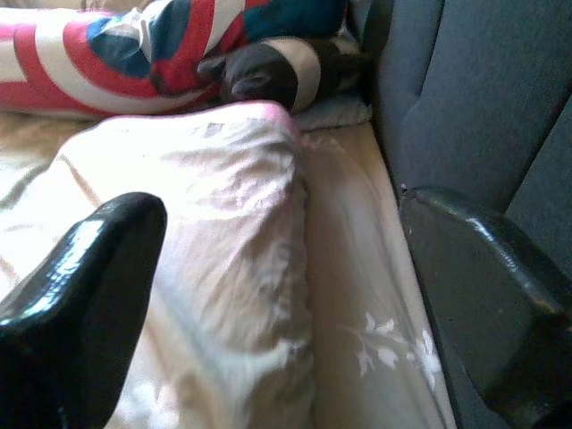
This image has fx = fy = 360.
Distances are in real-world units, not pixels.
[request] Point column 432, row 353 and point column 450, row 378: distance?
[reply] The distance separating point column 432, row 353 and point column 450, row 378 is roughly 0.04 m.
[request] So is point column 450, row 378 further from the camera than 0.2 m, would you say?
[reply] yep
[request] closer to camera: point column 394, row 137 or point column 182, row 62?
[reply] Comparing point column 394, row 137 with point column 182, row 62, the nearer to the camera is point column 394, row 137.
